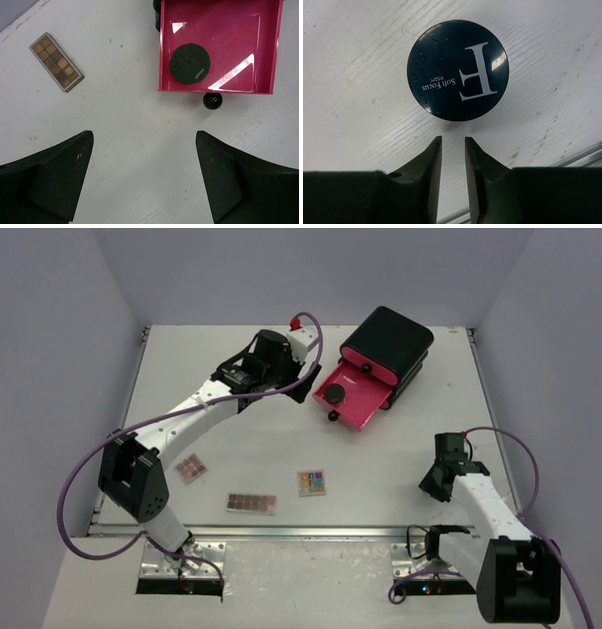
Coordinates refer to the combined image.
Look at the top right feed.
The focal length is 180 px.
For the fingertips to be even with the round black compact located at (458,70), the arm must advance 0.6 inches.
